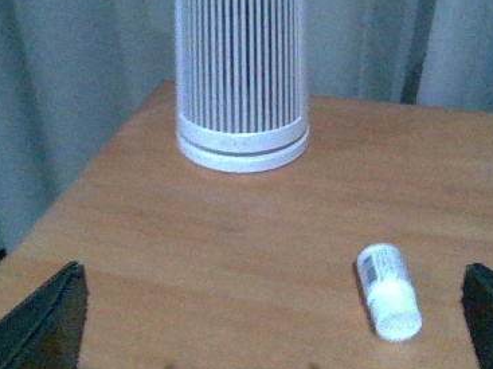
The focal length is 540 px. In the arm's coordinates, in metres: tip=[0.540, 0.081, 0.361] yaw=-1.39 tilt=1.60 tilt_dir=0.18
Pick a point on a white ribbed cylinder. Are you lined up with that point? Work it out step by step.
White ribbed cylinder: at (241, 46)
Going straight down, the gripper lands: below the image
Error right in the image ≈ -0.002 m
Error up in the image ≈ 0.335 m
Image right, in the arm's axes = (cos(yaw), sin(yaw)) = (cos(-1.39), sin(-1.39)) = (0.180, -0.984)
Image up, in the arm's axes = (-sin(yaw), cos(yaw)) = (0.984, 0.180)
Move = error right × image right + error up × image up = -0.002 × (0.180, -0.984) + 0.335 × (0.984, 0.180) = (0.329, 0.062) m
Goal = tip + move = (0.540, 0.081) + (0.329, 0.062) = (0.869, 0.143) m
Length of the move = √(0.329² + 0.062²) = 0.335 m
Lined up (within 0.02 m)? 0.335 ≥ 0.02, so no
